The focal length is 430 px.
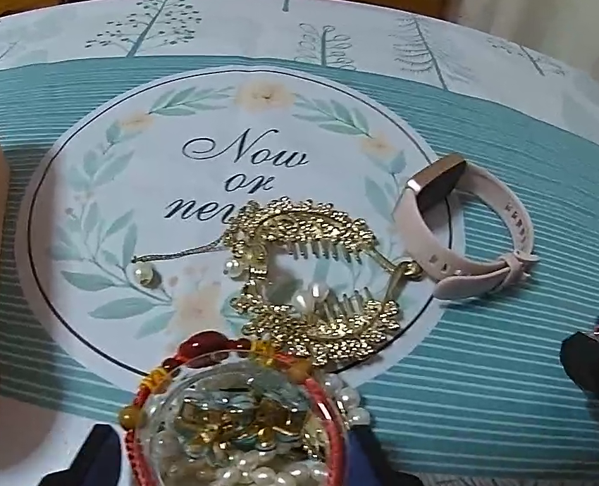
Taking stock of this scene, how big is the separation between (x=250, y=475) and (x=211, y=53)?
25.4cm

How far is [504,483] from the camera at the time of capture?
4.81 inches

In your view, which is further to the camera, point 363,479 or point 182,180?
point 182,180

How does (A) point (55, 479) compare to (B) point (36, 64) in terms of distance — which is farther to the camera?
(B) point (36, 64)

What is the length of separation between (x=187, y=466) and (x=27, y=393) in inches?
2.70

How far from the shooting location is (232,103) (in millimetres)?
229

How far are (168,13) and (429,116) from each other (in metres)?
0.224

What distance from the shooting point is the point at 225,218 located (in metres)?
0.177

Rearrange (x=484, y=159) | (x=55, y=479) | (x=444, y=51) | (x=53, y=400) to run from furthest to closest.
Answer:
(x=444, y=51) → (x=484, y=159) → (x=53, y=400) → (x=55, y=479)

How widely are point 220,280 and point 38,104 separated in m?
0.180

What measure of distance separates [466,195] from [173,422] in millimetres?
168

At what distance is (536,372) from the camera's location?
5.89 inches

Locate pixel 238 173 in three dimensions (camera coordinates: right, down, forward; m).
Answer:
(-0.027, -0.032, 0.194)

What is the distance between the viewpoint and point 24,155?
196mm

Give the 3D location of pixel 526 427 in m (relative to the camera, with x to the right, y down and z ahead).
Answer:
(0.088, 0.063, 0.135)

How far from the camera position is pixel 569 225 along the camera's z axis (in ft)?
0.671

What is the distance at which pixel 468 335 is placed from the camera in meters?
0.156

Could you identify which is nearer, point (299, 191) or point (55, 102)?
point (299, 191)

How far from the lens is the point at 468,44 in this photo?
327mm

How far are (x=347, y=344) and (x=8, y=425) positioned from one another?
121 millimetres

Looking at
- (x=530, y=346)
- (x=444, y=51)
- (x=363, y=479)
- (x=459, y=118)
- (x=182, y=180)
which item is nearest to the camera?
(x=363, y=479)

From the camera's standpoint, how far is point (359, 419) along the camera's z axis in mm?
126

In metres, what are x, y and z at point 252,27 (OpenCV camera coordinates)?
(-0.028, -0.162, 0.296)
